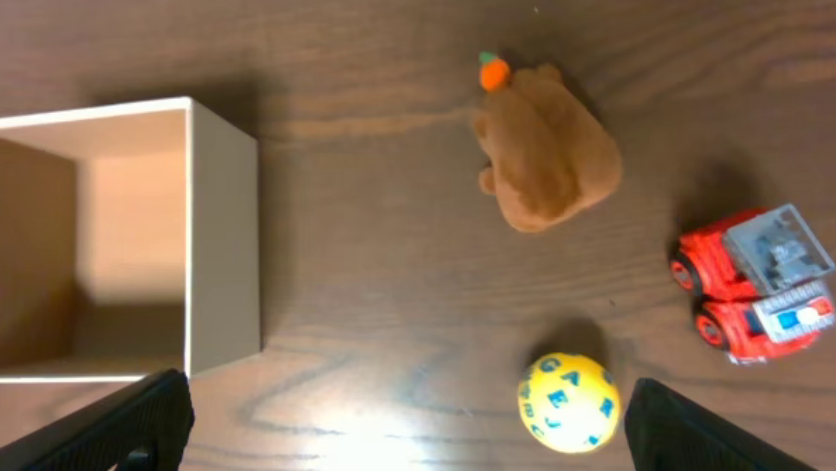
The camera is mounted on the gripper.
Please say distance from gripper finger tip until the red truck located at 752,261. -> The straight-line distance between the gripper tips and the red truck located at 752,261 is 10.6in.
